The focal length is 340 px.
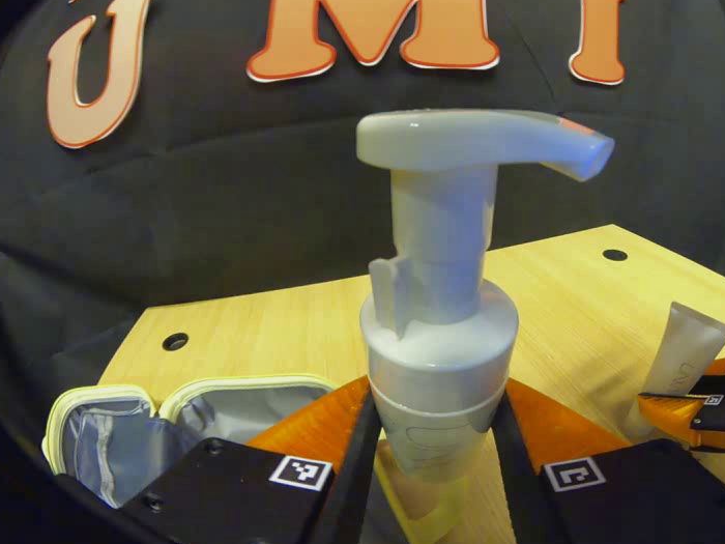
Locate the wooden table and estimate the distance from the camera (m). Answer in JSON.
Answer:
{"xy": [563, 297], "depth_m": 0.435}

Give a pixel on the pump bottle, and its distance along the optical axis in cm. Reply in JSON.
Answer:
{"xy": [439, 318], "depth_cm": 8.7}

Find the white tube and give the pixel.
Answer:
(683, 360)

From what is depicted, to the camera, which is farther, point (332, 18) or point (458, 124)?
point (332, 18)

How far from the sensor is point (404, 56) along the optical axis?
1.249ft

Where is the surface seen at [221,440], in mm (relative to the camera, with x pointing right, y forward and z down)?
(-48, 84, 60)

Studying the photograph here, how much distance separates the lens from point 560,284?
1.531 feet

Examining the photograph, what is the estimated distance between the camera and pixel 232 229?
20.66 inches

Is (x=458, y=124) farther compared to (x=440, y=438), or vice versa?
(x=440, y=438)

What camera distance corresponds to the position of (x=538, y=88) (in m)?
0.422

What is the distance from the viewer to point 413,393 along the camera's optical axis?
9.3cm

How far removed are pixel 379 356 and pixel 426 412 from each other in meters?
0.029

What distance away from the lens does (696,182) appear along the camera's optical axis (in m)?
0.545

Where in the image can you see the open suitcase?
(118, 442)

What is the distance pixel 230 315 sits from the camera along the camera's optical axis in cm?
55.0

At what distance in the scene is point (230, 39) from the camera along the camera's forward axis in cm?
32.9

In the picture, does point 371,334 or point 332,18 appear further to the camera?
point 332,18

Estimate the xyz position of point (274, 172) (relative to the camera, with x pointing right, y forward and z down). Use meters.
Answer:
(-0.141, 0.474, -0.167)

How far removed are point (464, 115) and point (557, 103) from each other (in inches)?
23.19

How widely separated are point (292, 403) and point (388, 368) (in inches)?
10.69

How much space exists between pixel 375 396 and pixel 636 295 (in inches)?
19.87
